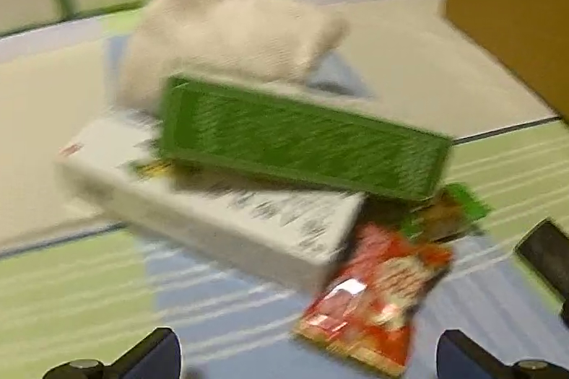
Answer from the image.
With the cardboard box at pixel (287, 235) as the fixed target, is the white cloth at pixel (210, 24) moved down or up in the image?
down

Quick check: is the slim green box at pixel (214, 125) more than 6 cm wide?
No

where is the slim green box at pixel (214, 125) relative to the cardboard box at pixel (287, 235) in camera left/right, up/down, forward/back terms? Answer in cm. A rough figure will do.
left 2, up 4, back 1

